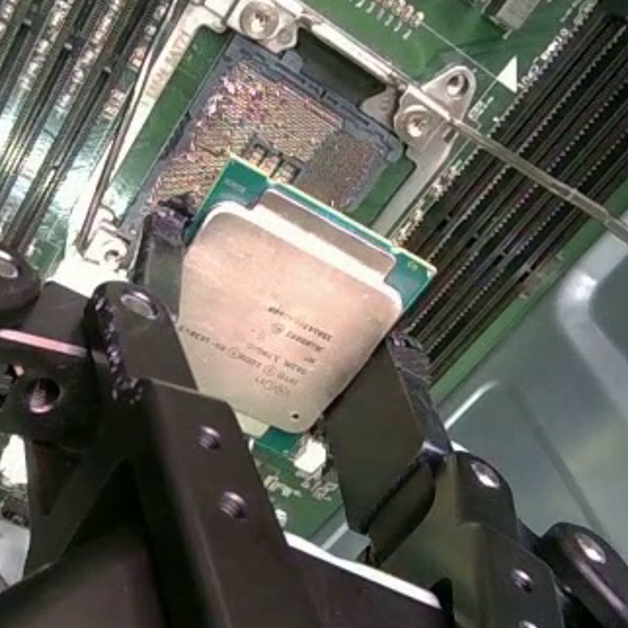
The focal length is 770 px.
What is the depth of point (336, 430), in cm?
15.4
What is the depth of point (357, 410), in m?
0.150
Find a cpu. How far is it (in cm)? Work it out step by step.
Position in the image: (279, 342)
Opposite edges: (184, 253), (366, 358)
Size in pixels = sqrt((366 - 184)**2 + (358 - 253)**2) = 210 px
Actual size ~ 4.1 cm
Depth = focal length * actual size / size in pixels = 770 * 4.1 / 210 = 15.0 cm
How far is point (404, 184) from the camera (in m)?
0.202
